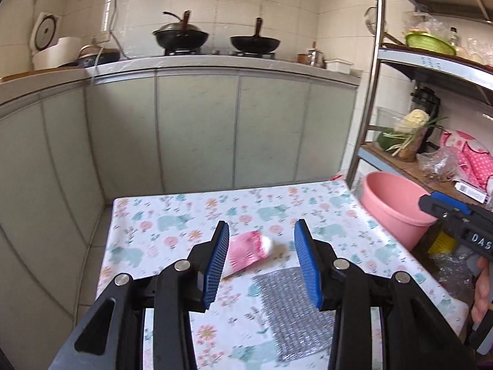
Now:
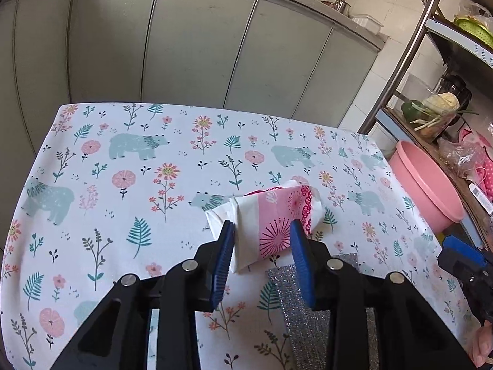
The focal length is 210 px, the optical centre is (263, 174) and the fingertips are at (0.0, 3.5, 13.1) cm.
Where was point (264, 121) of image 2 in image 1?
[251, 193]
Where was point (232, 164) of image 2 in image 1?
[231, 225]
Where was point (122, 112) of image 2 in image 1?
[161, 202]
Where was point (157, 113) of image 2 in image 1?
[183, 200]
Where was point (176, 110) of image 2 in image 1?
[194, 197]
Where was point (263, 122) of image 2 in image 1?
[250, 194]
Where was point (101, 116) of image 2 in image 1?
[147, 205]
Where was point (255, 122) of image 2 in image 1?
[245, 196]
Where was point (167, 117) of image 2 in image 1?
[189, 202]
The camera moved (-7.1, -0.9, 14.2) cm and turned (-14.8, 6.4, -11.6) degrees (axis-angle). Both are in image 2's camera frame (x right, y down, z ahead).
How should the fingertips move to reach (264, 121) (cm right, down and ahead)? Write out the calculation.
Match in image 1: (251, 193)
Lens distortion: small
Corrected for the turn = (251, 193) rotated by (14.8, -6.4, 11.6) degrees = (229, 133)
Shift in x = 229 - 264 = -35 px
Pixels from centre = 229 - 263 = -34 px
Depth = (focal length * move right - pixels from centre * move ahead) / shift = (210 * (-7.1) - (-34) * 14.2) / (-35) = (-1491 - (-482.8)) / (-35) = -1008.2 / (-35) = 28.8 cm
Right of the camera: about 0.1 cm
Down from the camera: about -7.5 cm
Offset = (right, down, depth) - fingertips = (0.1, -7.5, 28.8) - (0.0, 3.5, 13.1) = (0.1, -11.0, 15.7) cm
Between the fingers? no
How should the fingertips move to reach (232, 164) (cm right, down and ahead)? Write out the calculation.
Match in image 1: (231, 225)
Lens distortion: small
Corrected for the turn = (231, 225) rotated by (14.8, -6.4, 11.6) degrees = (203, 161)
Shift in x = 203 - 232 = -29 px
Pixels from centre = 203 - 263 = -60 px
Depth = (focal length * move right - pixels from centre * move ahead) / shift = (210 * (-7.1) - (-60) * 14.2) / (-29) = (-1491 - (-852)) / (-29) = -639 / (-29) = 22.0 cm
Right of the camera = (x - centre x) * depth / focal length = (232 - 263) * 22.0 / 210 = -3.2 cm
Down from the camera = (y - centre y) * depth / focal length = (164 - 174) * 22.0 / 210 = -1.0 cm
Offset = (right, down, depth) - fingertips = (-3.2, -1.0, 22.0) - (0.0, 3.5, 13.1) = (-3.2, -4.5, 8.9) cm
Between the fingers? no
